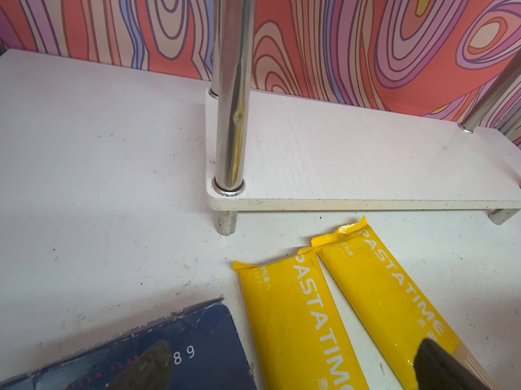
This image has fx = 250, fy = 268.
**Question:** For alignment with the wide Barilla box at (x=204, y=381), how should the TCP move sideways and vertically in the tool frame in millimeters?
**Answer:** left by 48 and down by 54

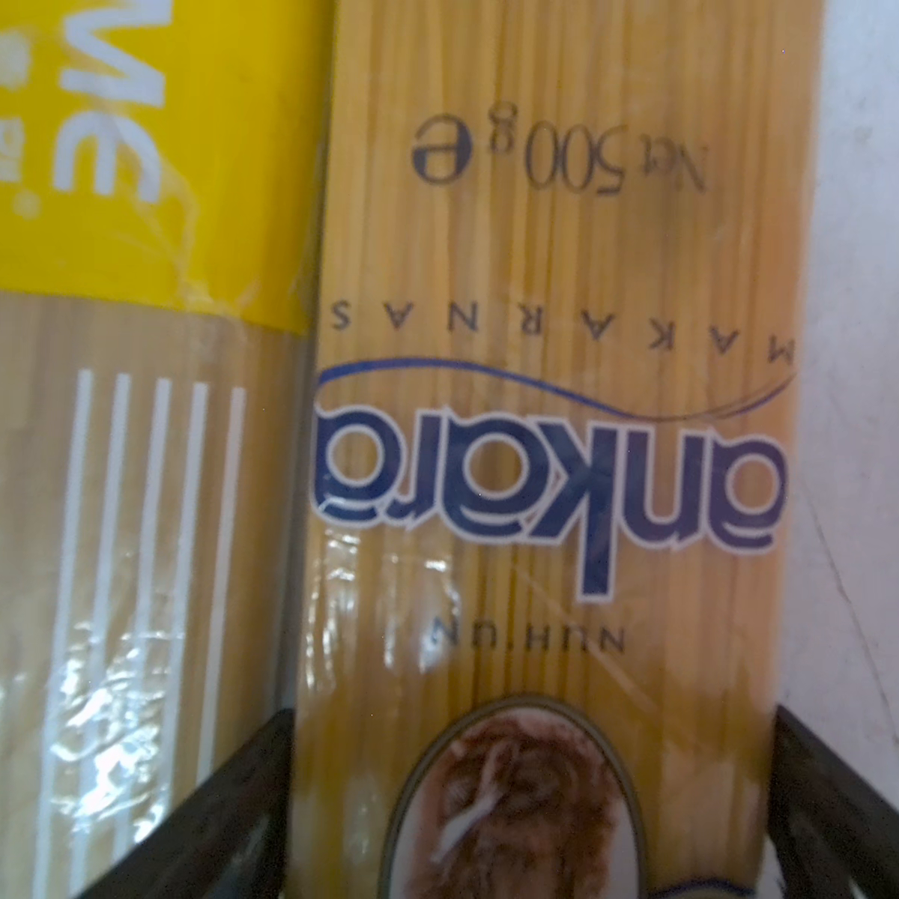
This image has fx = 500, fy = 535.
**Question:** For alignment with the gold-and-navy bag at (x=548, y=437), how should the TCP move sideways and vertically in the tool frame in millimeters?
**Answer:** right by 5 and up by 56

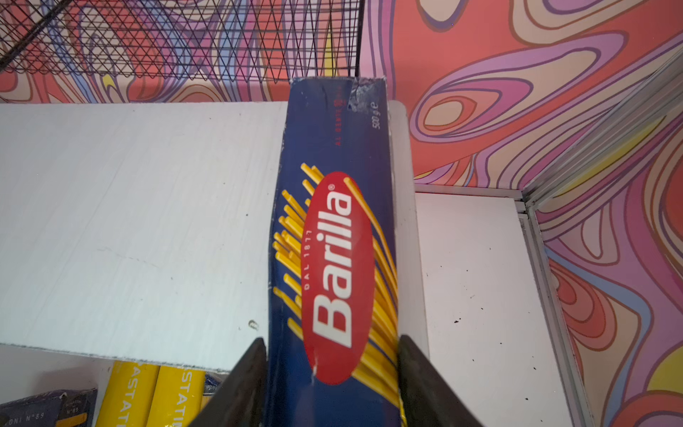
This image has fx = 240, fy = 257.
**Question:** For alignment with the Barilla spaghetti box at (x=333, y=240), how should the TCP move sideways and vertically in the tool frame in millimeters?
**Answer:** right by 4 and up by 33

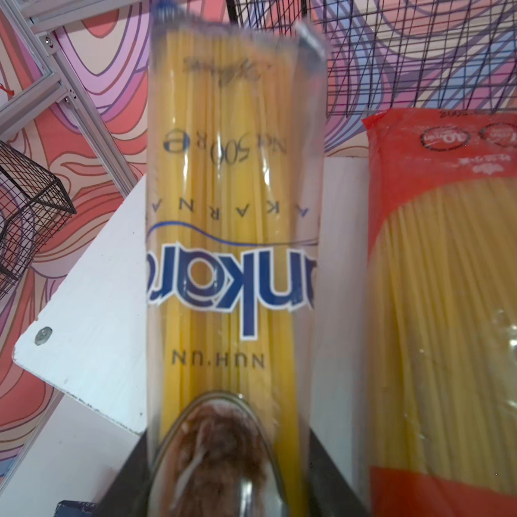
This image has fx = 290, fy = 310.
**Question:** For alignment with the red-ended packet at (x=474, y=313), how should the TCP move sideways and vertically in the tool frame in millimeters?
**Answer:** right by 88 and up by 27

